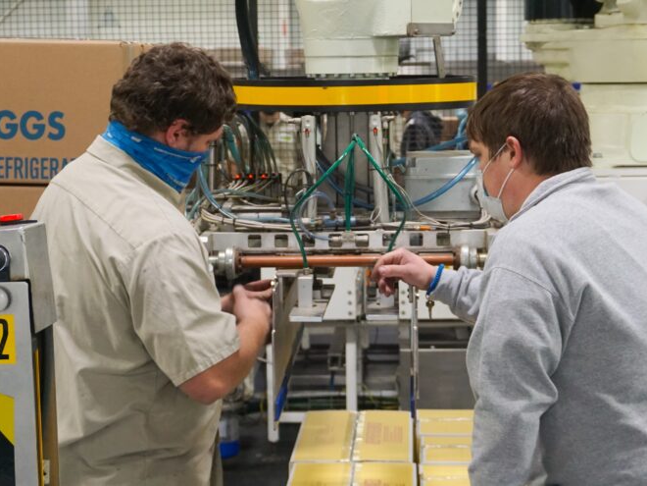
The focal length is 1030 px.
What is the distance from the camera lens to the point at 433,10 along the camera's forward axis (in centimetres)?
266

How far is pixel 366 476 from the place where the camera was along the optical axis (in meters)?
2.73

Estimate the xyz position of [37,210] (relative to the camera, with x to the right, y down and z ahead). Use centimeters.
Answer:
(-53, -6, 194)

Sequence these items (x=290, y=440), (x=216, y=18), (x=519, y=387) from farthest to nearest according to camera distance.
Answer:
(x=216, y=18), (x=290, y=440), (x=519, y=387)

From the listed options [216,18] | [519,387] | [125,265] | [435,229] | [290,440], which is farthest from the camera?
[216,18]

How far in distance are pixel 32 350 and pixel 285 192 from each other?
1.54 m

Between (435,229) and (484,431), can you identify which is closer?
(484,431)

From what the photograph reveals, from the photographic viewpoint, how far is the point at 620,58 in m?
3.12

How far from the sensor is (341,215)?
2802 mm

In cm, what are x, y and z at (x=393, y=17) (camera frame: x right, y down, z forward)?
(18, -58, 265)

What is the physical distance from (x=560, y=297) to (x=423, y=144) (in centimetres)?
421

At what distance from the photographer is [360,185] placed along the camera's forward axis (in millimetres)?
2889

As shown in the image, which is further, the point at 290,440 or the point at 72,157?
the point at 290,440

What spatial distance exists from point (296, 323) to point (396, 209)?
0.44 metres

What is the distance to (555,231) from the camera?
1.57m

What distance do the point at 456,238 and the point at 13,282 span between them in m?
1.51

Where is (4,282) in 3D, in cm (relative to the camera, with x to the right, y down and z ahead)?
(-39, 5, 128)

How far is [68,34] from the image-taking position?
8186mm

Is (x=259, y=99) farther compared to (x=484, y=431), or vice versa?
(x=259, y=99)

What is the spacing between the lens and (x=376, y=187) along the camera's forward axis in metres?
2.70

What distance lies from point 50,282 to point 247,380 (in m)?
3.87

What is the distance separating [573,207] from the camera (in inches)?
62.8

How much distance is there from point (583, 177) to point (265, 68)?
6.39ft
